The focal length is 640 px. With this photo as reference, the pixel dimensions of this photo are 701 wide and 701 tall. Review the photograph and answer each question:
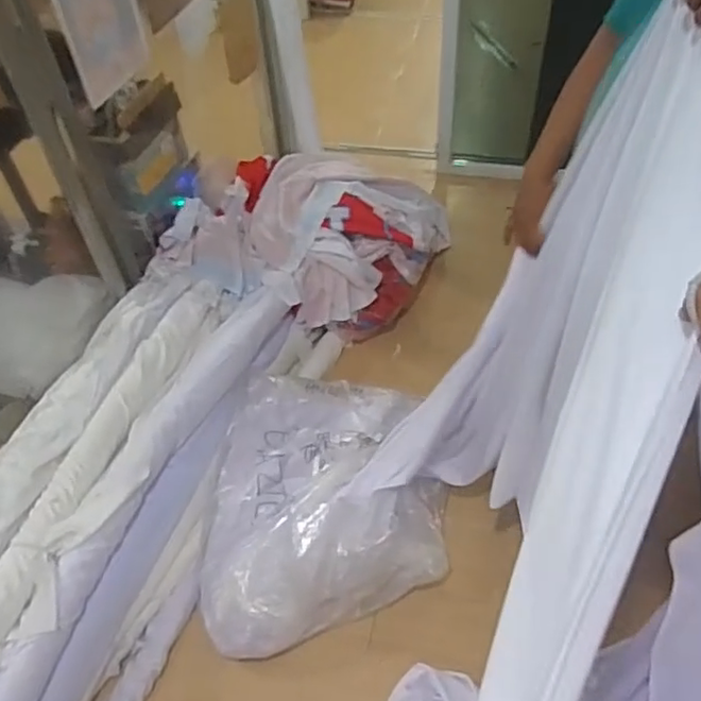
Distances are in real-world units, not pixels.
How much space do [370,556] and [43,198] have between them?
4.203ft

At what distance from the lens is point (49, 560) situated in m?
1.36

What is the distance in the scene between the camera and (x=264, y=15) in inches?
95.21

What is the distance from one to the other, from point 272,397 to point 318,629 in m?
0.63

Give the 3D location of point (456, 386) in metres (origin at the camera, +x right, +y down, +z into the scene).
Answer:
(0.232, 0.078, 1.402)

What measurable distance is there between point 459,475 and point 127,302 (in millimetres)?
1035

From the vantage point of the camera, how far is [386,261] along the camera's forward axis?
80.01 inches

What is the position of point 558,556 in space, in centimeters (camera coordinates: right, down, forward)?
(19.6, 19.4, 60.5)

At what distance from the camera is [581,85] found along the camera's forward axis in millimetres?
1098

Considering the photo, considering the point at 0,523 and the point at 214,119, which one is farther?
the point at 214,119

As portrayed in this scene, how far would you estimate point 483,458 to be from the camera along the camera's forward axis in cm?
148.4

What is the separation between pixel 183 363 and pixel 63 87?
0.74m

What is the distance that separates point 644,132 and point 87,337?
1.54m

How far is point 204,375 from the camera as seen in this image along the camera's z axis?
1.67 m

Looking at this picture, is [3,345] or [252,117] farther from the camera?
[252,117]

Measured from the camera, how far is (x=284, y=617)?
1.39 metres

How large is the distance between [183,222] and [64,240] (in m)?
0.36

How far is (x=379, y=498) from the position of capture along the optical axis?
1502 millimetres

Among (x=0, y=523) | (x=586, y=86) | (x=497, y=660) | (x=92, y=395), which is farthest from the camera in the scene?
(x=92, y=395)

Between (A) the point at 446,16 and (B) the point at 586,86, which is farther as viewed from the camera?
(A) the point at 446,16

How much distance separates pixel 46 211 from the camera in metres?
1.76

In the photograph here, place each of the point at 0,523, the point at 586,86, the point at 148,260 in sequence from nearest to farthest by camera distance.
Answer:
the point at 586,86 → the point at 0,523 → the point at 148,260

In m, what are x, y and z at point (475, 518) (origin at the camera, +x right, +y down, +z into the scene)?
(0.309, 0.416, 1.581)
